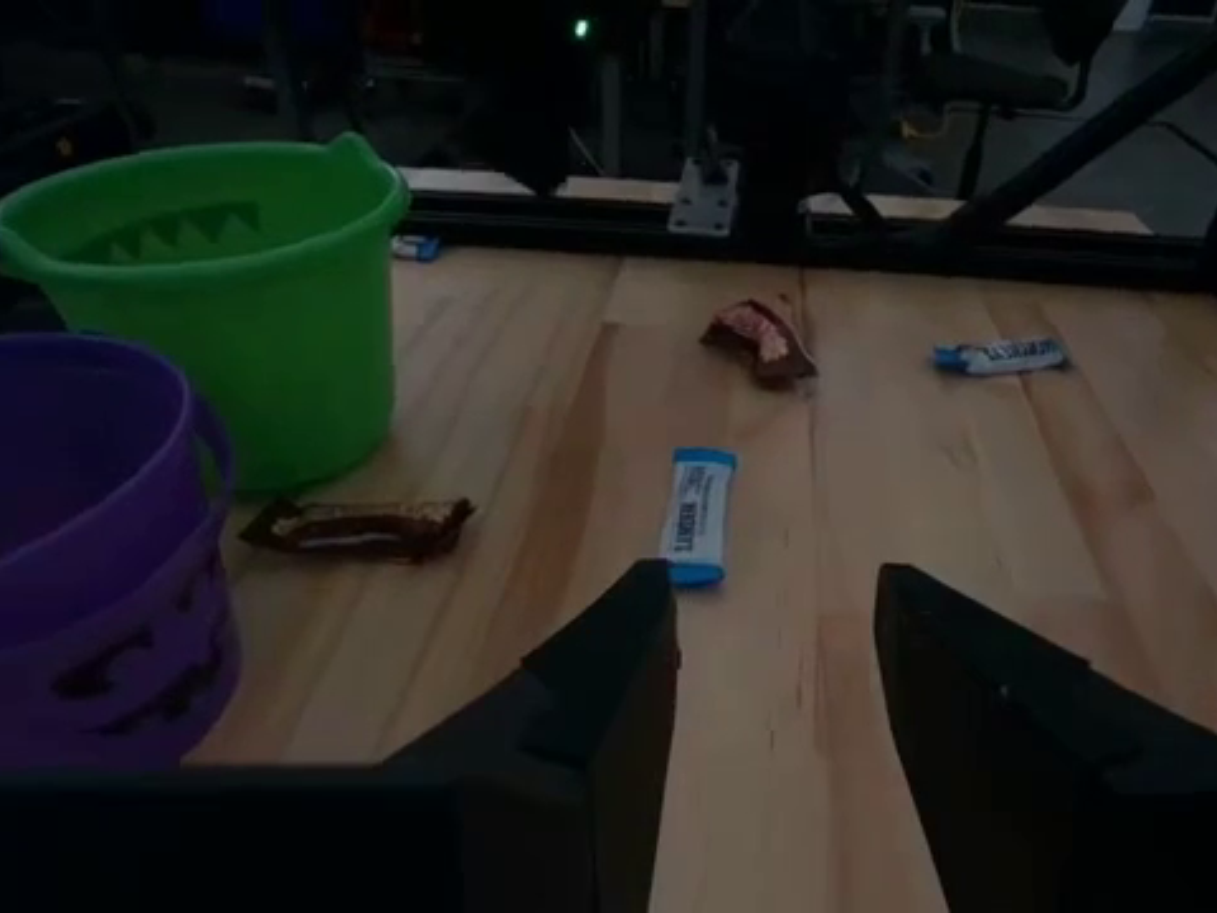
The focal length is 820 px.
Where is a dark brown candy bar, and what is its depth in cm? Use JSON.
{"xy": [343, 531], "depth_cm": 37.1}
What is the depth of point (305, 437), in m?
0.39
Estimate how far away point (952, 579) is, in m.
0.38
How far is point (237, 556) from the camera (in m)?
0.37
